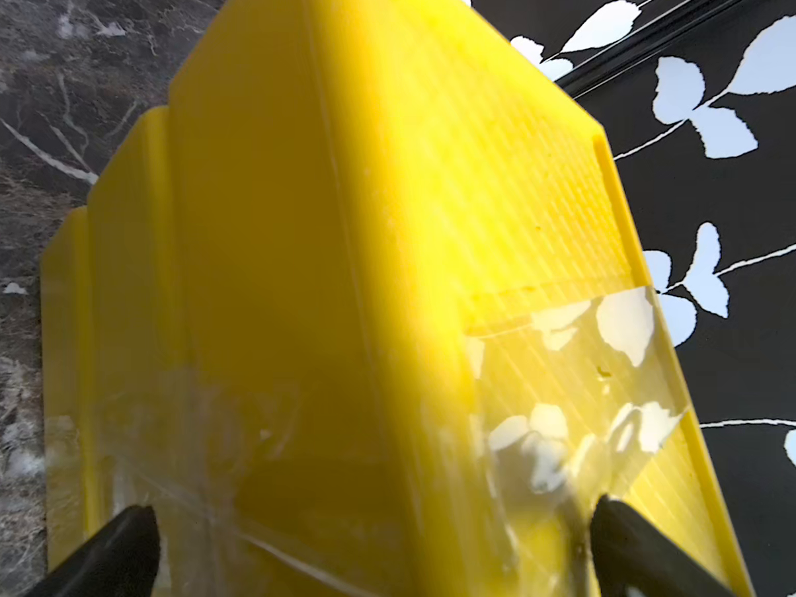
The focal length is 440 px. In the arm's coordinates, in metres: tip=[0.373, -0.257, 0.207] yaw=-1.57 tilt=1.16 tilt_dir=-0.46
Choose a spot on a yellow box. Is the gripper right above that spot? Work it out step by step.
Yellow box: at (367, 367)
Where the gripper would land: (368, 520)
Offset right in the image ≈ -0.029 m
Offset up in the image ≈ 0.019 m
Image right, in the arm's axes = (cos(yaw), sin(yaw)) = (cos(-1.57), sin(-1.57)) = (0.001, -1.000)
Image up, in the arm's axes = (-sin(yaw), cos(yaw)) = (1.000, 0.001)
Move = offset right × image right + offset up × image up = -0.029 × (0.001, -1.000) + 0.019 × (1.000, 0.001) = (0.019, 0.029) m
Target = tip + move = (0.373, -0.257) + (0.019, 0.029) = (0.392, -0.228) m
Length of the move = √(0.019² + 0.029²) = 0.035 m
Lined up (within 0.02 m)? 0.035 ≥ 0.02, so no
